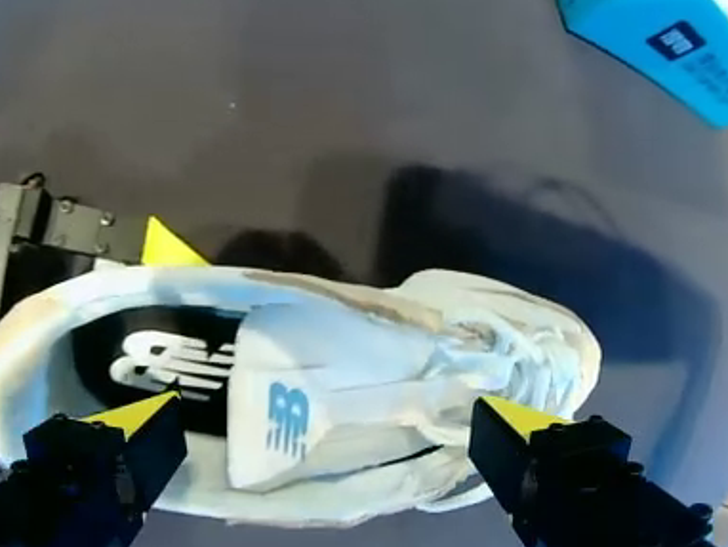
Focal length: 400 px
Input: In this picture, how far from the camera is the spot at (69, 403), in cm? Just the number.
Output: 12.1
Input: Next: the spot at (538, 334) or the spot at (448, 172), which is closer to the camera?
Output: spot at (538, 334)
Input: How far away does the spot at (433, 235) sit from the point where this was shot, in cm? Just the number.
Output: 23.3
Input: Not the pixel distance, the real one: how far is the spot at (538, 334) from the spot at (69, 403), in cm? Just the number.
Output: 19.9
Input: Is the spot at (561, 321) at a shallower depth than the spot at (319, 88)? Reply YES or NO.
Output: YES
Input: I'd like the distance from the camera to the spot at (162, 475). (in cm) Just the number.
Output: 8.6
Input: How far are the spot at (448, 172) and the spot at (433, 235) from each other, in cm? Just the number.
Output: 4.1
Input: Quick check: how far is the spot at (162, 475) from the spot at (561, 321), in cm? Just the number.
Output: 18.4
